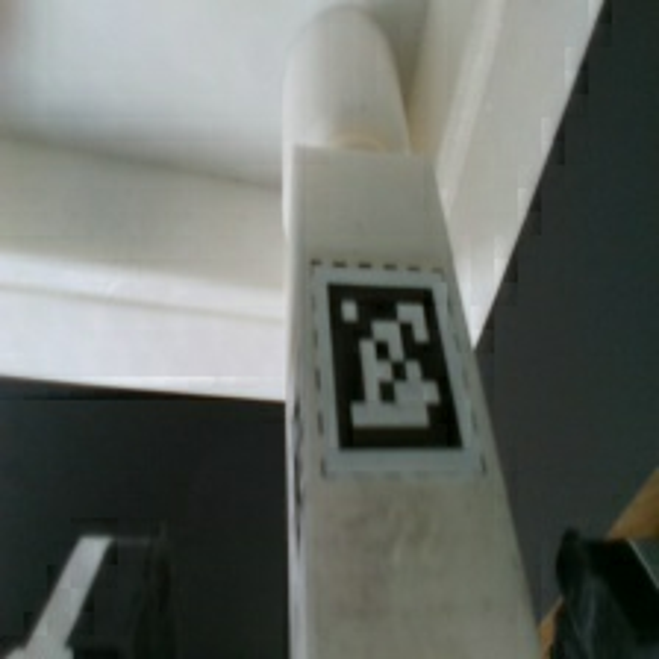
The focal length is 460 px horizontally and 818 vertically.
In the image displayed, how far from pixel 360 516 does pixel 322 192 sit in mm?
40

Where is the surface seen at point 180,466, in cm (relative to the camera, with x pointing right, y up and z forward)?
(-6.9, -3.6, 20.8)

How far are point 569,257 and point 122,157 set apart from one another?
0.496ft

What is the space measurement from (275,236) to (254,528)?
130 millimetres

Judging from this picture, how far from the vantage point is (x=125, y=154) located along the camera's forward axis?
0.133 metres

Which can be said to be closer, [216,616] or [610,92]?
[610,92]

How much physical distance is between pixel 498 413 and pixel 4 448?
0.211 m

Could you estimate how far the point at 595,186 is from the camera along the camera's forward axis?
0.513ft

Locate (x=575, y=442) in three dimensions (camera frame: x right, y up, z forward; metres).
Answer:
(0.117, -0.032, 0.226)

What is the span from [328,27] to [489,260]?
0.056m

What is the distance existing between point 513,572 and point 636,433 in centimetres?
20.3

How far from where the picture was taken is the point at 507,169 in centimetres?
11.5

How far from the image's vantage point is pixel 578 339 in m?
0.192

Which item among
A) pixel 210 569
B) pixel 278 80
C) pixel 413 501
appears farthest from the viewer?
pixel 210 569

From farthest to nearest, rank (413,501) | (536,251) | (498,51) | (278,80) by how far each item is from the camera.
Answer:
1. (536,251)
2. (278,80)
3. (498,51)
4. (413,501)

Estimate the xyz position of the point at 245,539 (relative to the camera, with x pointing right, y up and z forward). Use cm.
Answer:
(-4.6, -6.3, 24.3)

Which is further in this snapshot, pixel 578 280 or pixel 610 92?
pixel 578 280

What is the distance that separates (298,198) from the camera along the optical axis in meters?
0.091

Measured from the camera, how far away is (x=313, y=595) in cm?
6.2

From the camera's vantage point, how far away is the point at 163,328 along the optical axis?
0.128 metres

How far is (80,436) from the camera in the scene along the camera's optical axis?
0.193 m

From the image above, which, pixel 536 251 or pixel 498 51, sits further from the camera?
pixel 536 251

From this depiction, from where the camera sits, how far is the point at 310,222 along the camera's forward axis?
0.290ft
